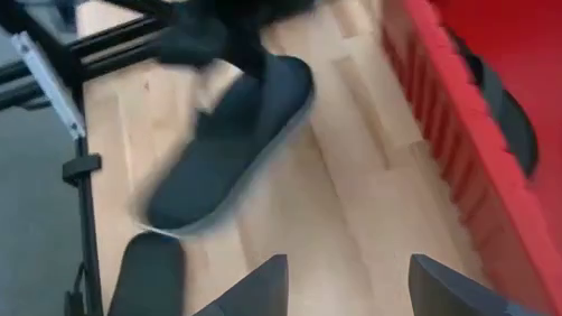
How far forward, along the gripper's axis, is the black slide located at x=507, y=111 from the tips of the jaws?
37cm

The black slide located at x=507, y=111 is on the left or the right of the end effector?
Right

